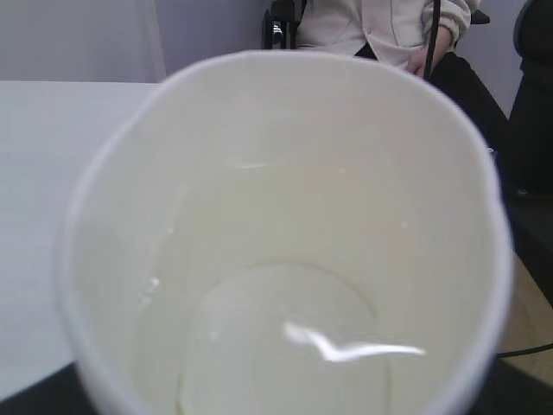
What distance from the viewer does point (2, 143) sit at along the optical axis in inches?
19.79

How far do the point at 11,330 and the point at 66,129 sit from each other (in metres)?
0.313

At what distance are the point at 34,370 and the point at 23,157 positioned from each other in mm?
292

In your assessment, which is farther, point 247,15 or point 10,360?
point 247,15

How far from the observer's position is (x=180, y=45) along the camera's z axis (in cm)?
141.9

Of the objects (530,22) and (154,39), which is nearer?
(530,22)

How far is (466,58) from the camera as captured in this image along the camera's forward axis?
4.898 ft

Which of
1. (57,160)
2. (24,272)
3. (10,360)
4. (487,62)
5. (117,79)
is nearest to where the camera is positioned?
(10,360)

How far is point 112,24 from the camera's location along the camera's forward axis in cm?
108.9

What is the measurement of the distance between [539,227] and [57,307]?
0.390 m

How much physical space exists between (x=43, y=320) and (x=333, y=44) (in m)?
1.042

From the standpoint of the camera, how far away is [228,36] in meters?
1.377

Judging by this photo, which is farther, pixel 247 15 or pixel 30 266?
pixel 247 15

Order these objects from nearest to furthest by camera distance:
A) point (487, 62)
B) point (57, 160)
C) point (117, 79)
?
point (57, 160), point (117, 79), point (487, 62)

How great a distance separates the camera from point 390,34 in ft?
3.682

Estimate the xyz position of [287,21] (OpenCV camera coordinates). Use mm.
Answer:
(28, -461, 1142)

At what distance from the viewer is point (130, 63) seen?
120.1 cm

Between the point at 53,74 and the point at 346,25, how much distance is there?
0.723 meters

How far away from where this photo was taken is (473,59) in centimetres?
148.4

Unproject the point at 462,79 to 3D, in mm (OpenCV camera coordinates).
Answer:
(576, -352, 1326)

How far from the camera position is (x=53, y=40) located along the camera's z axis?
914mm

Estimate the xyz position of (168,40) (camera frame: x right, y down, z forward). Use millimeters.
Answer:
(-356, -507, 1413)

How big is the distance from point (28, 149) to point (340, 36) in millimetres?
876
